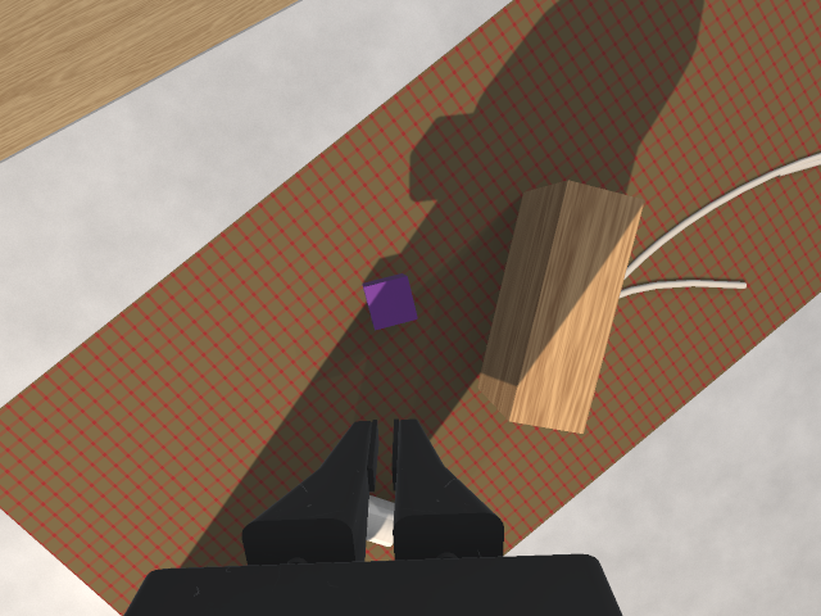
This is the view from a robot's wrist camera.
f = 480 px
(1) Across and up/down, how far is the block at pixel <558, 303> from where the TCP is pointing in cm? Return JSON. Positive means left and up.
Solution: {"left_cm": -8.8, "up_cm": 1.3}
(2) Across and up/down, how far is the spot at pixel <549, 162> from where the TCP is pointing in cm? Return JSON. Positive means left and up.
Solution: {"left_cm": -9.9, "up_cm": 7.8}
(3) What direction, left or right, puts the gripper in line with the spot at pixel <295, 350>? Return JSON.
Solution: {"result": "left"}
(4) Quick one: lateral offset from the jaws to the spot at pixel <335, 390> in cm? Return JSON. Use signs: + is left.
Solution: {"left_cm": 3.9}
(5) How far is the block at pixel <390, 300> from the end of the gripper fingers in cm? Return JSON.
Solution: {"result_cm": 11.8}
